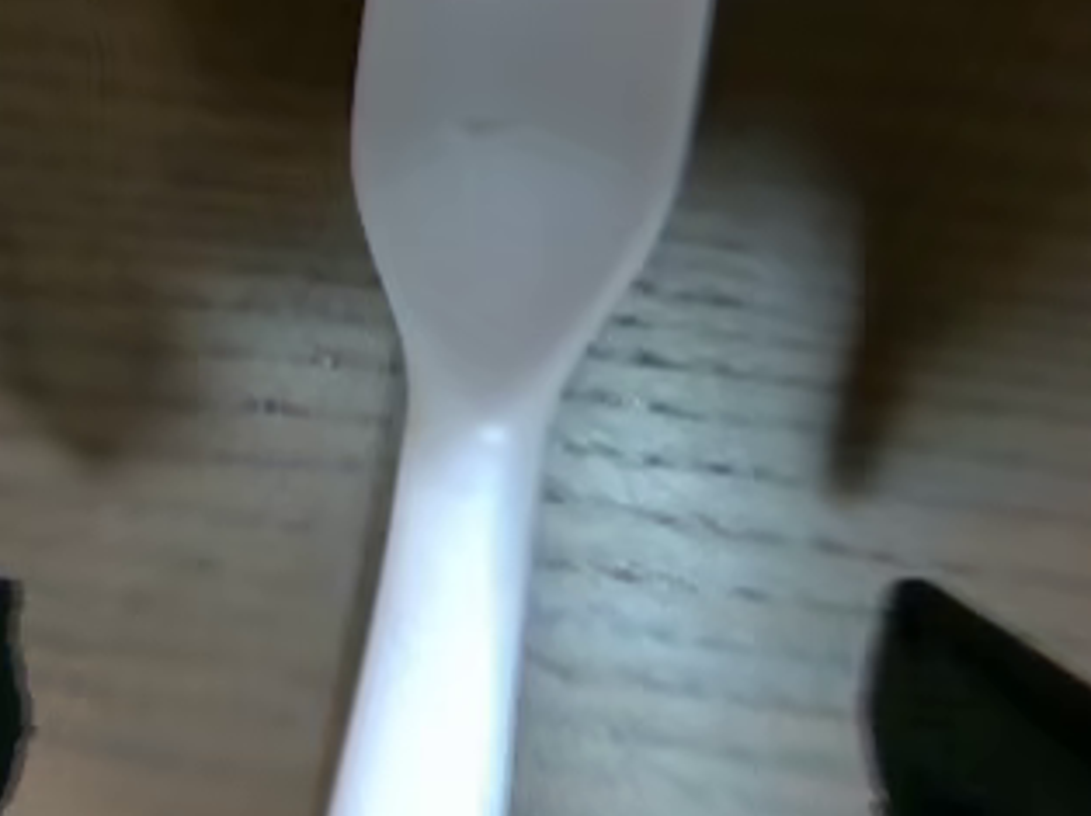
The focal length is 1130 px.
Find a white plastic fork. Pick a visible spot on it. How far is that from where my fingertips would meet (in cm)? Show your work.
Where the fingertips would meet: at (417, 641), depth ~ 9.5 cm
White plastic fork: at (533, 43), depth ~ 8.5 cm
Forward = object depth - fingertip depth = 8.5 - 9.5 = -1.0 cm
Right of the fingertips ~ 0.9 cm
Down from the fingertips ~ -4.9 cm
Straight-line distance = sqrt(forward**2 + right**2 + down**2) = sqrt((-1.0)**2 + 0.9**2 + (-4.9)**2) = 5.1 cm
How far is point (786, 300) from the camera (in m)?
0.097
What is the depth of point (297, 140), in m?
0.094
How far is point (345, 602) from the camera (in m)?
0.117
